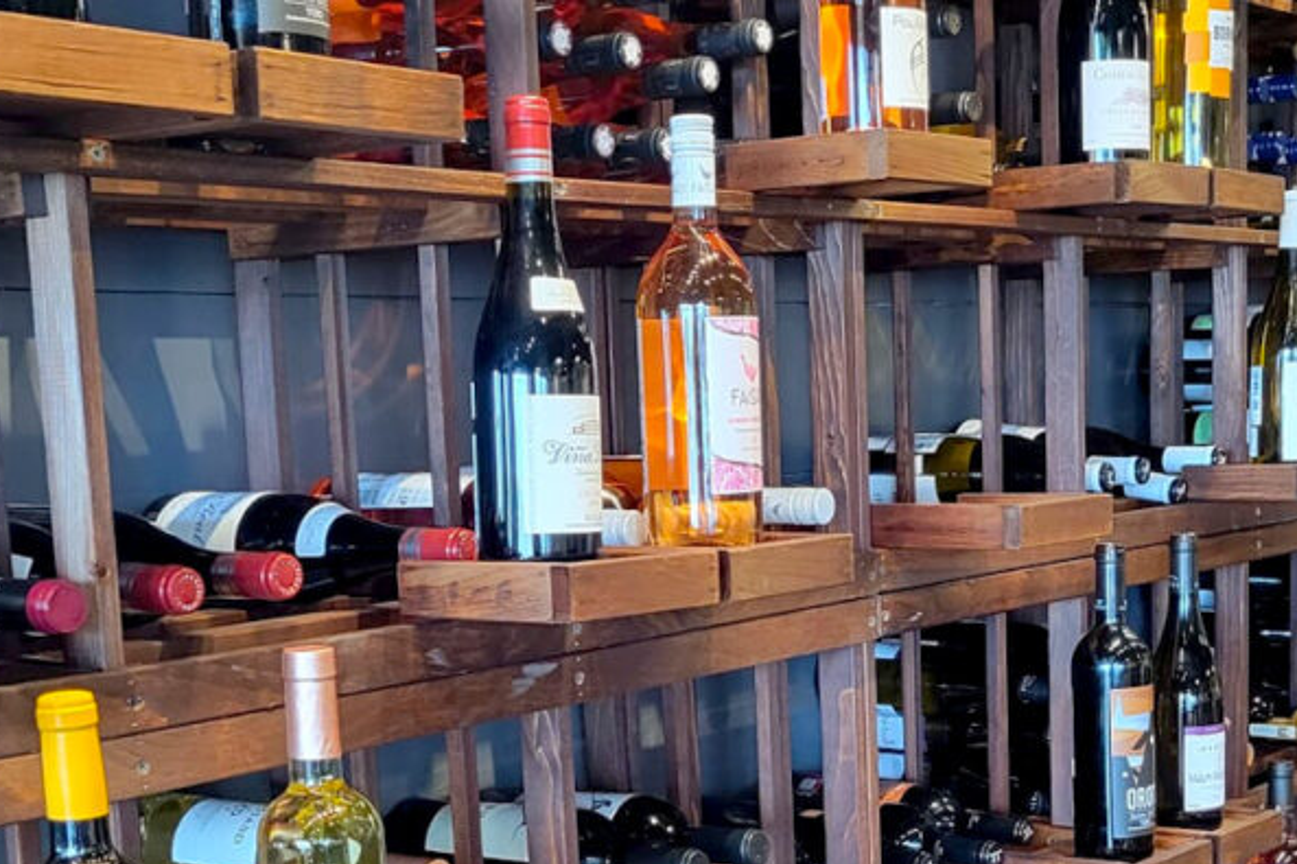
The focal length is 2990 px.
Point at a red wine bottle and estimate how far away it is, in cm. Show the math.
Pixel: (532, 375)
Edge pixels: (523, 97), (541, 558)
Apparent size = sqrt((541 - 523)^2 + (558 - 97)^2) = 461 px
Actual size ≈ 28.3 cm
Depth = focal length * actual size / apparent size = 2990 * 28.3 / 461 = 183.6 cm
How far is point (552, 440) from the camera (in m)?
1.797
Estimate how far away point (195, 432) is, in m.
2.099
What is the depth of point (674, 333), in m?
2.013
